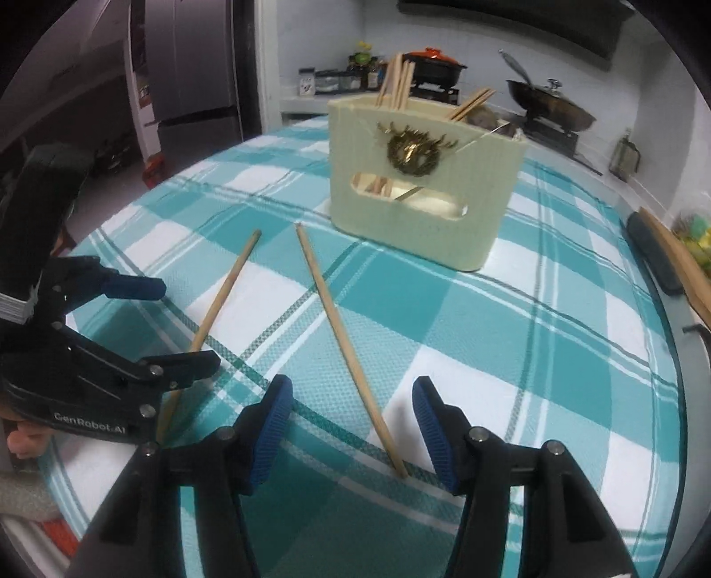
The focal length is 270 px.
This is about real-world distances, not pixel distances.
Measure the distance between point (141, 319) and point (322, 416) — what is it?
0.576 ft

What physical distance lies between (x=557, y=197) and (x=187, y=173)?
0.688 metres

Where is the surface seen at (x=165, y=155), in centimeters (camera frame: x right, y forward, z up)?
(-107.6, 113.1, 88.2)

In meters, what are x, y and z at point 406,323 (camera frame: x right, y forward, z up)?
(0.039, 0.187, -0.011)

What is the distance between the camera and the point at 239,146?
482 mm

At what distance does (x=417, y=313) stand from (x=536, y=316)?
10.8 cm

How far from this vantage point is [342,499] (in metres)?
0.114

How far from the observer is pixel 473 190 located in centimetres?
16.9

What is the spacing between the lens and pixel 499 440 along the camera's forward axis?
0.072 m

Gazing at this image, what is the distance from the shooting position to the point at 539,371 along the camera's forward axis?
6.26 inches

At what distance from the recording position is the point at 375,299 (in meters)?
0.201

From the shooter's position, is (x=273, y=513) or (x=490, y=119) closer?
(x=273, y=513)

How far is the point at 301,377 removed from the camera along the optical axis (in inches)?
6.30

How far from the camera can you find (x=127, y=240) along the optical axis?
263mm

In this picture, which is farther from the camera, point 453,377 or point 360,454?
point 453,377

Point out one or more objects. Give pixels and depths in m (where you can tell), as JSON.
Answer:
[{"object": "wok", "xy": [548, 105]}, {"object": "cream utensil holder", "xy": [422, 186], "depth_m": 0.184}, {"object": "orange-lidded pot", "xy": [433, 64]}]

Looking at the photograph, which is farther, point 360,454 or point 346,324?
point 346,324

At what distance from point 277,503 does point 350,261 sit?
7.32 inches
